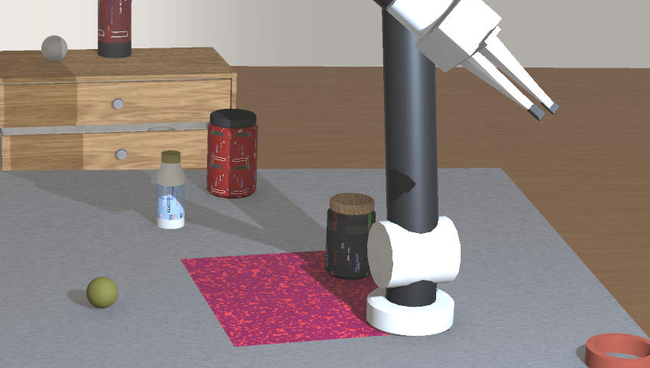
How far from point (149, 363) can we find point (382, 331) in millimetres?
326

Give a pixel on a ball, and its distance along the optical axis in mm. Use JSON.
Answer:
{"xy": [102, 292], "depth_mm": 2249}

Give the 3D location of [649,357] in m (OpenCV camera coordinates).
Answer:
(0.412, 0.220, 2.119)

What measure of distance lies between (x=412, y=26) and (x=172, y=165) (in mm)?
838

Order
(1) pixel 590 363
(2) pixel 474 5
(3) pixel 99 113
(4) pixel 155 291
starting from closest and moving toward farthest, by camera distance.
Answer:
(2) pixel 474 5
(1) pixel 590 363
(4) pixel 155 291
(3) pixel 99 113

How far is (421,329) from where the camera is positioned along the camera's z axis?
2.210m

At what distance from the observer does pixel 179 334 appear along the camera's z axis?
2194mm

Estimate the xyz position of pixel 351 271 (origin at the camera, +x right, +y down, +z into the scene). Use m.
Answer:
(0.038, 0.126, 2.408)

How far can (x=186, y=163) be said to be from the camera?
4.228 m

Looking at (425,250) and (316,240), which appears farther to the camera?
(316,240)

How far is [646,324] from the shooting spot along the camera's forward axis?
429.2 centimetres

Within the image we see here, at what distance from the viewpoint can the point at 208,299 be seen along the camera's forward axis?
232.1cm

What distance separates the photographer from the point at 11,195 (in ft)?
8.979

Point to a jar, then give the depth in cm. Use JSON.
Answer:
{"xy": [349, 235], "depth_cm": 239.2}

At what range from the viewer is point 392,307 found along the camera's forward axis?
2223mm

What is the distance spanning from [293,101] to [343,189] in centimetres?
356.4

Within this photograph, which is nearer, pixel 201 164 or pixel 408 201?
pixel 408 201

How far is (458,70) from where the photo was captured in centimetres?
701.7

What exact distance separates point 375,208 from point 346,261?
0.359m
